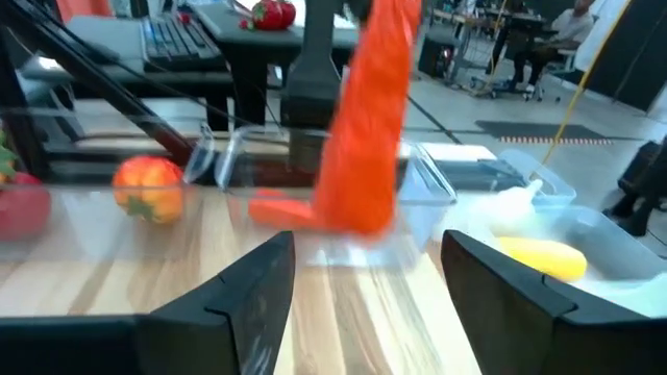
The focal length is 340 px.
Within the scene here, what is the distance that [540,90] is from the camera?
4.844 meters

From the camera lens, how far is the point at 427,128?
11.060 ft

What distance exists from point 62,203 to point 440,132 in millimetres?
3317

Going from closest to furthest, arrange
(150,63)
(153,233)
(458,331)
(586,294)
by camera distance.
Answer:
(586,294) → (458,331) → (153,233) → (150,63)

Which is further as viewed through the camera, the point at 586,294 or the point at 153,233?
the point at 153,233

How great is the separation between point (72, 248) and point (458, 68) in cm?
520.8

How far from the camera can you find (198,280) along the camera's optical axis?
34.4cm

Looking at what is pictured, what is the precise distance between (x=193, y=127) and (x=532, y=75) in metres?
5.337

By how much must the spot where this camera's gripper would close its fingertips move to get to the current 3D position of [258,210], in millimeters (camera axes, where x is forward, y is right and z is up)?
(250, -93, -4)

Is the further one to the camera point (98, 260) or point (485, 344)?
point (98, 260)

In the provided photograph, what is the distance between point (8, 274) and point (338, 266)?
1.049 feet

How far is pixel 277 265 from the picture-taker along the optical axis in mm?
84

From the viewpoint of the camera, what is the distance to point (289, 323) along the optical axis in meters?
0.317

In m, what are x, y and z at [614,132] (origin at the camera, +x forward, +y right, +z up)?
(4.009, 3.301, 0.681)

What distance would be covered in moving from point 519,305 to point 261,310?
0.054m

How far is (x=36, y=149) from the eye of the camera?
1.440ft

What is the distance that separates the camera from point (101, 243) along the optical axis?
364mm

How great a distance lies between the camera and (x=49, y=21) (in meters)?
0.391

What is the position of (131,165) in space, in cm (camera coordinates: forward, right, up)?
(40.4, -24.6, 3.0)

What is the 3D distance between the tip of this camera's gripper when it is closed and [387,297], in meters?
0.271

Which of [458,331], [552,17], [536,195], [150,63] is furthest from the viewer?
[552,17]

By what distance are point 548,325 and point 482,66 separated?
554.1 cm

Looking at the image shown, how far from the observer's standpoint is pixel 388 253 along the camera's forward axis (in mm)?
396

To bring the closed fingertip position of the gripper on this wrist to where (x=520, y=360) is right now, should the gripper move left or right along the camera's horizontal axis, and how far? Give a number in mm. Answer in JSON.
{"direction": "right", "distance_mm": 27}

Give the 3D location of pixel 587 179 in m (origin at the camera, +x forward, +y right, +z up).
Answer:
(2.811, 2.086, 0.086)

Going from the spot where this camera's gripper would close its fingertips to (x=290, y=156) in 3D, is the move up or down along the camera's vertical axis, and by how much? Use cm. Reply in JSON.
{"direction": "up", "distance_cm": 6.7}

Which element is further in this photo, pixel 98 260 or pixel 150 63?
pixel 150 63
